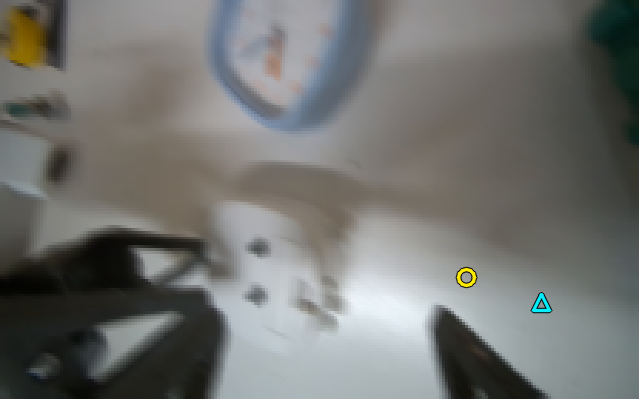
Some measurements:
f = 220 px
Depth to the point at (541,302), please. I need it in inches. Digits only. 4.8
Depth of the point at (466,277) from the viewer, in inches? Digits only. 5.3
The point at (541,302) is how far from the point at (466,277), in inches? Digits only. 1.4
